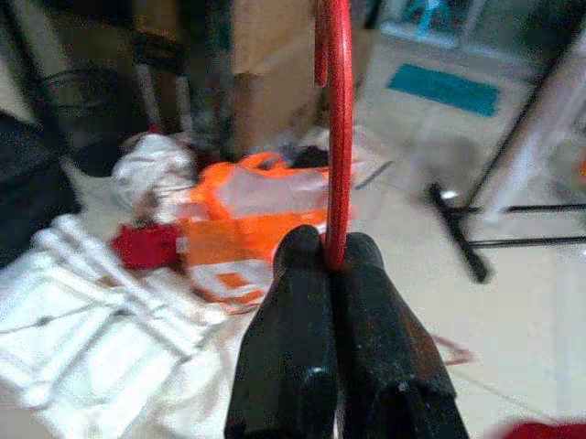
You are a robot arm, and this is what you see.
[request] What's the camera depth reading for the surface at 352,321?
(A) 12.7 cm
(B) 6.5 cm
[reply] (B) 6.5 cm
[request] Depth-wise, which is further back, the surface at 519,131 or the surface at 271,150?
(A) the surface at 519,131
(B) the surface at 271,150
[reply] (B) the surface at 271,150
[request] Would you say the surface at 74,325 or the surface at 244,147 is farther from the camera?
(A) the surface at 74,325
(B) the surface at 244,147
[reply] (B) the surface at 244,147
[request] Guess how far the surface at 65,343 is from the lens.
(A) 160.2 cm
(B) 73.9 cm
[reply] (B) 73.9 cm
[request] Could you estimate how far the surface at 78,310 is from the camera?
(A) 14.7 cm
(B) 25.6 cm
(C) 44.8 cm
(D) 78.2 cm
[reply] (D) 78.2 cm
